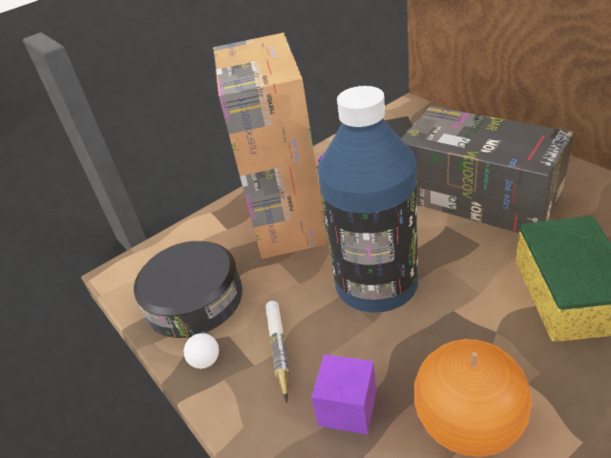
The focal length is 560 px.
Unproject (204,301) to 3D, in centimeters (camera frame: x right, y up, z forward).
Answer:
(-7.7, -5.5, 43.3)

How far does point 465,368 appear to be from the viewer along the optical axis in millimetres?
321

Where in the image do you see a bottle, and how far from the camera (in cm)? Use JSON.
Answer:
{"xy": [369, 206], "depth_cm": 37.6}

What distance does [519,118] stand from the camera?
1.942ft

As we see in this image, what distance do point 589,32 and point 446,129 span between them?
0.144 meters

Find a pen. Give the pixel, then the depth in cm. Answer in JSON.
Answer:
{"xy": [278, 346], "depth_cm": 41.9}

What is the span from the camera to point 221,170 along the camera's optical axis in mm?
2006

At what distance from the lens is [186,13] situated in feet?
11.114

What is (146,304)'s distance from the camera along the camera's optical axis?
439 millimetres

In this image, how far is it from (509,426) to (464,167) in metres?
0.235

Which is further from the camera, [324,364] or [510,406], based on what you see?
[324,364]

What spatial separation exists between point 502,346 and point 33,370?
1.336 meters

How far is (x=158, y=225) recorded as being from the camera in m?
1.809

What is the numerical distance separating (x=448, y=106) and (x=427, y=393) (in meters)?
0.427

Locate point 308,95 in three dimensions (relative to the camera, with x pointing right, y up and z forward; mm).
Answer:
(14, 555, 2349)

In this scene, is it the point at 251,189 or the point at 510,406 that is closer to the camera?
the point at 510,406

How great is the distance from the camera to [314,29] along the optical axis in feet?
9.543

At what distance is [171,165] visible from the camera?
6.823 ft

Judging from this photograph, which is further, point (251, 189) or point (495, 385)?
point (251, 189)
